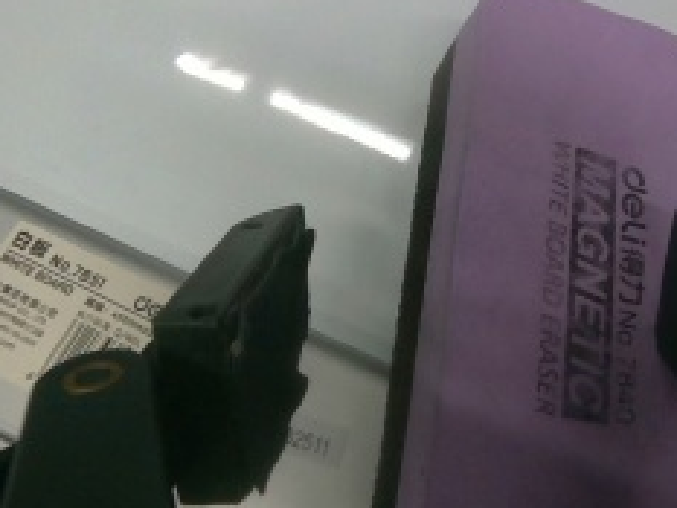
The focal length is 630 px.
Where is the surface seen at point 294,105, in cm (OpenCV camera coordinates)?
(-1.1, -3.8, 16.3)

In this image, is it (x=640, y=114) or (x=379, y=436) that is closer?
(x=640, y=114)

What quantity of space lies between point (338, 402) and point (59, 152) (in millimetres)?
97

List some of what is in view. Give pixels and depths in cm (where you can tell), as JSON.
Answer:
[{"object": "white barcode label", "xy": [47, 288], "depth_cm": 14.8}, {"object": "purple eraser", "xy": [565, 294]}]

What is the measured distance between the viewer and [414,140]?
6.09 inches

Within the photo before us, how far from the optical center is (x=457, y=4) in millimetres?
164

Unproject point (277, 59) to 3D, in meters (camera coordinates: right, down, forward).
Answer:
(-0.016, -0.051, 0.167)

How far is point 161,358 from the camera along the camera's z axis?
0.230 ft

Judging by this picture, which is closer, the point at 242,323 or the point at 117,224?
the point at 242,323

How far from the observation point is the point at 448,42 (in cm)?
16.1

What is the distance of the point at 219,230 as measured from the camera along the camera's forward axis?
15.6 cm

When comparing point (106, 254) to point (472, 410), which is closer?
point (472, 410)

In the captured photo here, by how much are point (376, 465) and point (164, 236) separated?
0.073m

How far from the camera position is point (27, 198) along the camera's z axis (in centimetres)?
16.6

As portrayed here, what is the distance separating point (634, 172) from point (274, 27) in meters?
0.108

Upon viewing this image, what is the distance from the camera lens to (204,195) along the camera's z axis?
0.159 metres

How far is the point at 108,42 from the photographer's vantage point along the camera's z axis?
0.177 metres

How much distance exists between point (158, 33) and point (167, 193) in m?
0.047
